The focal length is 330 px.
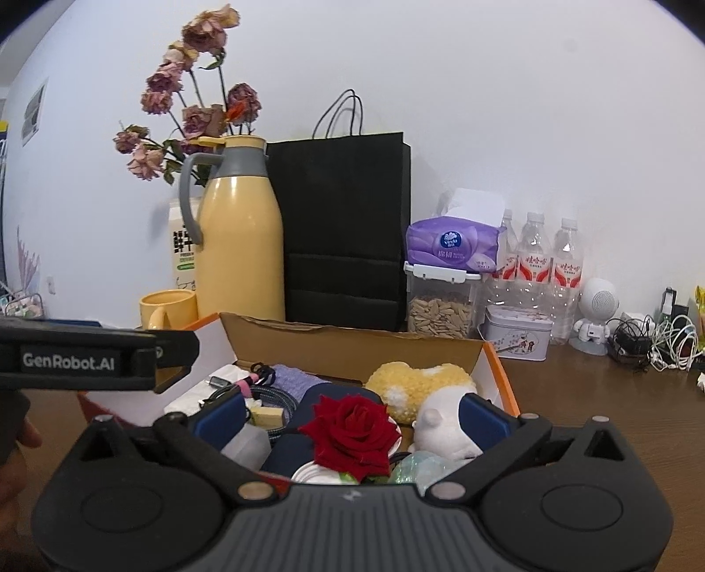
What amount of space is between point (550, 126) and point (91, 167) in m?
1.355

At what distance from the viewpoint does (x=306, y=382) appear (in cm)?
35.1

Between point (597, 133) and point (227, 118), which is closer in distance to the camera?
point (227, 118)

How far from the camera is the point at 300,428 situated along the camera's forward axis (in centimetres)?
19.0

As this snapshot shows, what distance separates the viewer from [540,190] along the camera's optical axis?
48.5cm

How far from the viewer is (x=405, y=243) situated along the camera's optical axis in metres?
0.492

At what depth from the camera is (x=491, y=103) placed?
0.461 m

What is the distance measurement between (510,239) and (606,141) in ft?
0.997

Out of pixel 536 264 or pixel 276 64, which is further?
pixel 276 64

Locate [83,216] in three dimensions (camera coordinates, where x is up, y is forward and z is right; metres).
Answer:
(0.377, 0.859, -0.998)

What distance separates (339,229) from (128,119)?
85.8 centimetres

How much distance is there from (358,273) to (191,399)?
1.044 feet

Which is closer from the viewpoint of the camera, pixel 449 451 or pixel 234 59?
pixel 449 451

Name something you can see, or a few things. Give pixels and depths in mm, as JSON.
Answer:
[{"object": "red rose", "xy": [353, 434], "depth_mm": 175}]

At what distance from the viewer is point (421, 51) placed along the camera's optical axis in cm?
46.1

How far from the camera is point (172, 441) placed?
0.230 ft

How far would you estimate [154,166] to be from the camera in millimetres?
461

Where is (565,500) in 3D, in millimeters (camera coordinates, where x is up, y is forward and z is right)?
(-35, 46, 41)
